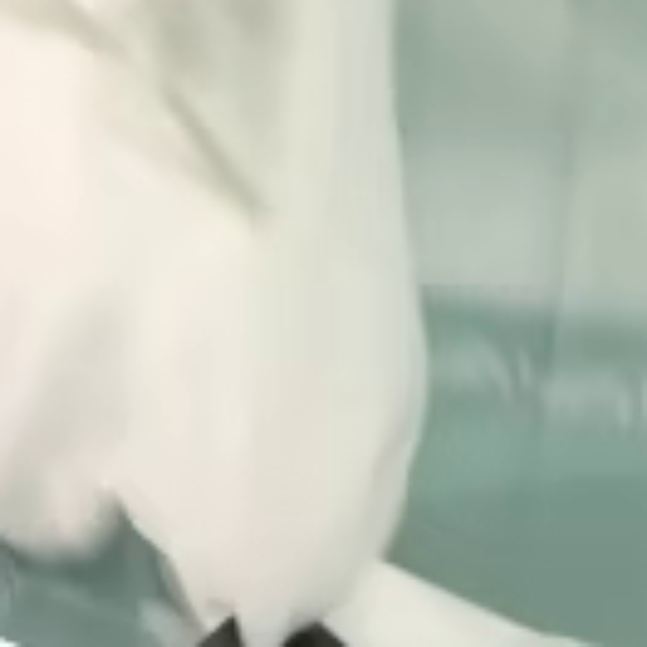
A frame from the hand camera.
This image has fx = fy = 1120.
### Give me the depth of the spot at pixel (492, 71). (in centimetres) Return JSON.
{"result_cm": 32.2}

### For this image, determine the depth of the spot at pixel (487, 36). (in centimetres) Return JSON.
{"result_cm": 32.1}

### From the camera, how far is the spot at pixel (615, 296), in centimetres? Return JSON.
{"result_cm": 31.6}

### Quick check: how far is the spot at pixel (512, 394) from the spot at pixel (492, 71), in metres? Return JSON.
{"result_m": 0.092}

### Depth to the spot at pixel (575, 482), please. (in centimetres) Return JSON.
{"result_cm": 33.0}

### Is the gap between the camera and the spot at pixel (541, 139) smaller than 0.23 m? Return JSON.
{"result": false}

